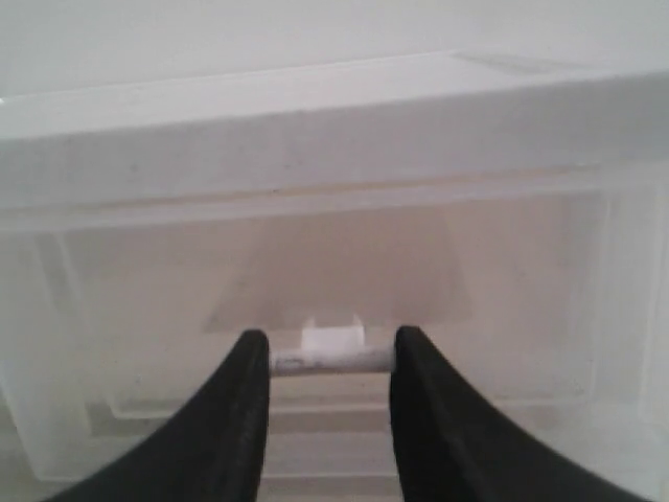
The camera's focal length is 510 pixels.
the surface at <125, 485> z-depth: 6.1 cm
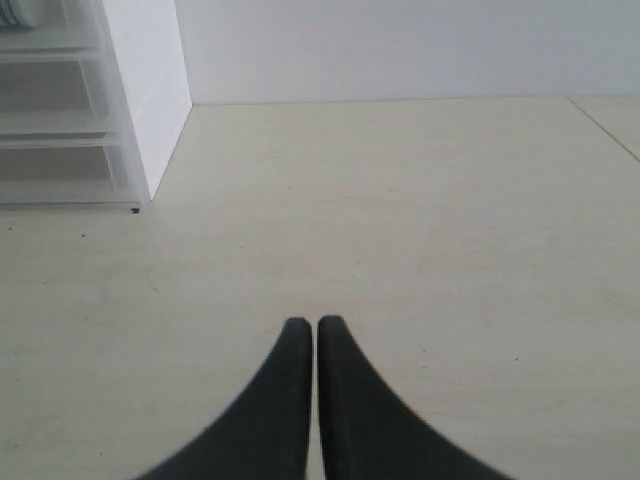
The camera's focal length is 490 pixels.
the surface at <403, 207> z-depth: 47.2 cm
